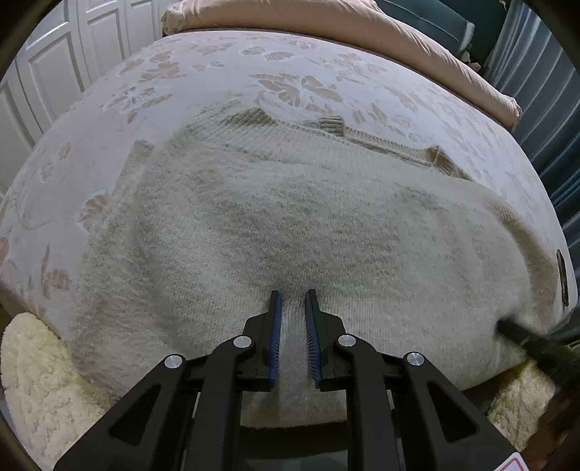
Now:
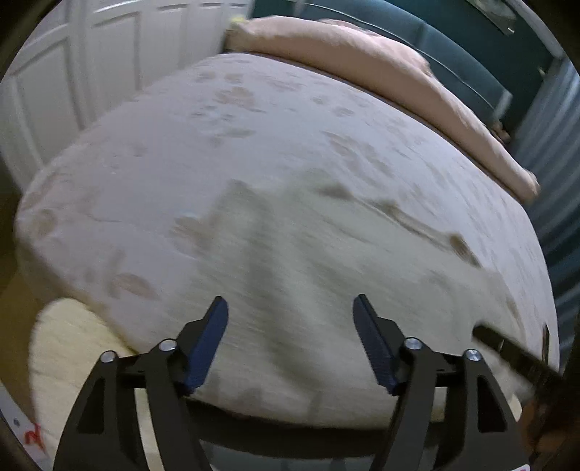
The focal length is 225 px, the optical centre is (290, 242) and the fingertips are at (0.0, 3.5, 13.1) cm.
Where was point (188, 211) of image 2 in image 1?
[99, 189]
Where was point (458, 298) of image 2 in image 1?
[450, 220]
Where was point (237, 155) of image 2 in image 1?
[150, 120]
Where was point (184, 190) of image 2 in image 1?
[96, 171]
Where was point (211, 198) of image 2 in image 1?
[120, 169]
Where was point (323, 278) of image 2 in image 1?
[224, 219]
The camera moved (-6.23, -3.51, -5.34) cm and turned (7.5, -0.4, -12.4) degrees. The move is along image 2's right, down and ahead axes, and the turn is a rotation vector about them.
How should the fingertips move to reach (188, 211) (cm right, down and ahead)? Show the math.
In image 1: (99, 189)
Lens distortion: too large to triangulate
Estimated depth ≈ 21.1 cm
Right of the camera ≈ -10.5 cm
Down from the camera ≈ -3.2 cm
From the fingertips = (right, down, depth) - fingertips = (-10.5, -3.2, 21.1) - (0.0, 3.5, 13.1) = (-10.5, -6.7, 8.0) cm
Between the fingers? no
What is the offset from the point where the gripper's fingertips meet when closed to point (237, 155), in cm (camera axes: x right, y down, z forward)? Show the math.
In image 1: (150, 120)
Lens distortion: too large to triangulate
Estimated depth ≈ 27.2 cm
Right of the camera ≈ -7.0 cm
Down from the camera ≈ -11.4 cm
From the fingertips = (right, down, depth) - fingertips = (-7.0, -11.4, 27.2) - (0.0, 3.5, 13.1) = (-7.0, -14.9, 14.1) cm
Between the fingers? no
